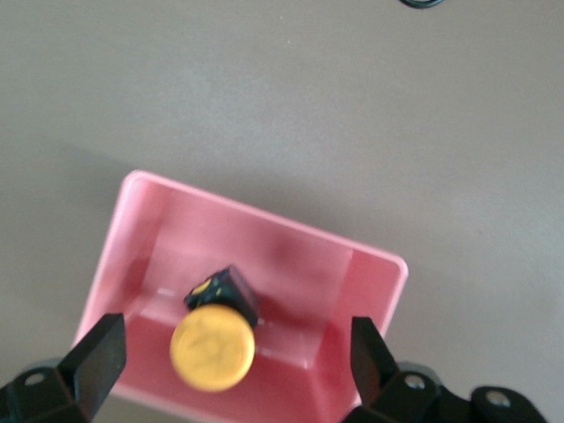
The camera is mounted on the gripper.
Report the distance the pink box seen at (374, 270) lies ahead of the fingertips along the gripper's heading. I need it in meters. 0.051 m
